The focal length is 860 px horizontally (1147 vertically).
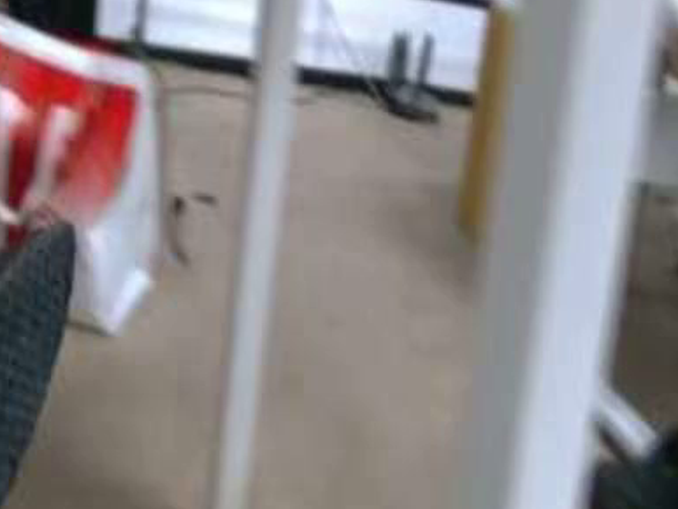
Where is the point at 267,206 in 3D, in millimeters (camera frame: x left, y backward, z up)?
(65, -788, 33)

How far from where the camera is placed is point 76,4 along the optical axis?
108.84 inches

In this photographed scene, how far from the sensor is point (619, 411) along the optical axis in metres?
1.31

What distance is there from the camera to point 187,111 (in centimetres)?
244.9

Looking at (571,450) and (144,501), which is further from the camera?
(144,501)

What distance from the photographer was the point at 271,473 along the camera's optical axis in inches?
42.45

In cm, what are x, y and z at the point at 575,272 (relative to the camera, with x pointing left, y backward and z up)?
(-7.2, -26.1, -0.4)

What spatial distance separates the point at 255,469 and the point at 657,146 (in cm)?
80.3

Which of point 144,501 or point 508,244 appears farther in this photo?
point 144,501

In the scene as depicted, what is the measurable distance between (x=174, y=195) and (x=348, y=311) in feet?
1.71

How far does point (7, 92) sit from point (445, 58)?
2130mm

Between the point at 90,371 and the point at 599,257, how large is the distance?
102.9 centimetres

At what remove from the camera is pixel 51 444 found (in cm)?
103.6

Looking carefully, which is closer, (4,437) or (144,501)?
(4,437)

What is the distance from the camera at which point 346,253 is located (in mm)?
1755

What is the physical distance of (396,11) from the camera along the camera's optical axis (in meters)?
3.03

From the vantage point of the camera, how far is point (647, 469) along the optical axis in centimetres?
113.7

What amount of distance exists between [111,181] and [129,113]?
78 millimetres

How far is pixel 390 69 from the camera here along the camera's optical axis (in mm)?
3053

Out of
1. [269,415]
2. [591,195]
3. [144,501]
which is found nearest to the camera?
[591,195]

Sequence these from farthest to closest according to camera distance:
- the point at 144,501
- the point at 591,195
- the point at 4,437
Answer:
the point at 144,501
the point at 591,195
the point at 4,437

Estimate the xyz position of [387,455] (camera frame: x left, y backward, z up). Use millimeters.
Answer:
(-66, -1162, -203)
